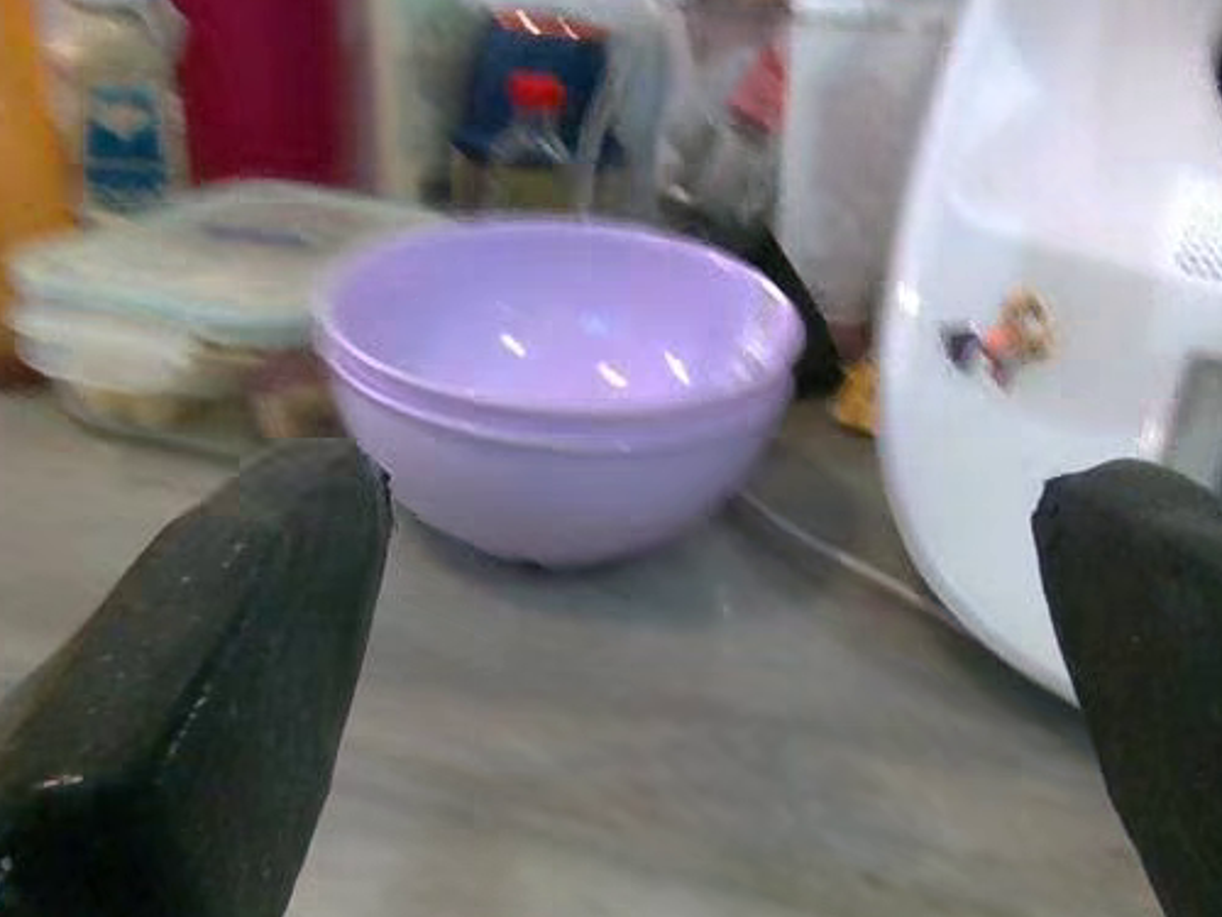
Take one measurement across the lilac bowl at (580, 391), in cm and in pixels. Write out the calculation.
Actual size ≈ 12.7 cm
Edge pixels: (333, 391), (790, 391)
Apparent size = 790 - 333 = 457 px
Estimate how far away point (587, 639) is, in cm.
27.5
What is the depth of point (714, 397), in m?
0.254
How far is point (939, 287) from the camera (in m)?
0.280
